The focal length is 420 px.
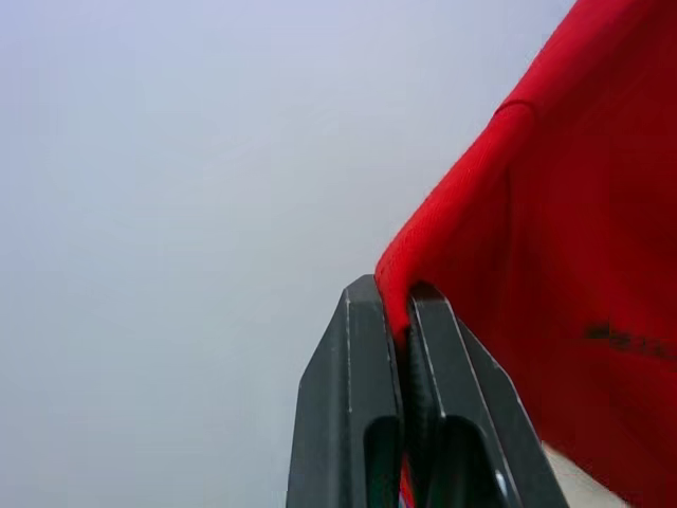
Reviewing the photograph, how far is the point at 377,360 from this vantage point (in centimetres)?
6.6

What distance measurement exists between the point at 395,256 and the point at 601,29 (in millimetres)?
66

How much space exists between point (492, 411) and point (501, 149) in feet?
0.169

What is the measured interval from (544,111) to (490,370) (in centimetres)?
5.6

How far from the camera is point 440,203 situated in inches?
3.31

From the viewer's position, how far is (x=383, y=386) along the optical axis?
6.3 cm

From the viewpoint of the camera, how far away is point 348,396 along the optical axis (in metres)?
0.062

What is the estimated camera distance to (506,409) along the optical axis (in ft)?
0.204

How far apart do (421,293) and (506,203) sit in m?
0.044

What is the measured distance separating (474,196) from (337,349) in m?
0.042

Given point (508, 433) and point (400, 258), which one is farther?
point (400, 258)

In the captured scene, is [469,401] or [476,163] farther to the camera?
[476,163]

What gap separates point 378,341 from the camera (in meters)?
0.068

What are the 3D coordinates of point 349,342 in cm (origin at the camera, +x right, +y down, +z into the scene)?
(0.2, 1.5, 6.8)

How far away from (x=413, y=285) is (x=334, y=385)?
0.087ft

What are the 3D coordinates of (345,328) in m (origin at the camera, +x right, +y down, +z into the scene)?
(0.001, 0.013, 0.071)

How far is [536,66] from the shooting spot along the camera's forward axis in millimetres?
92

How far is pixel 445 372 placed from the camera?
0.065 metres

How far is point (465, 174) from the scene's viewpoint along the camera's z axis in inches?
3.33

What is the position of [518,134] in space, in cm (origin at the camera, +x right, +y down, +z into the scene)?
(3.7, -2.4, 8.5)
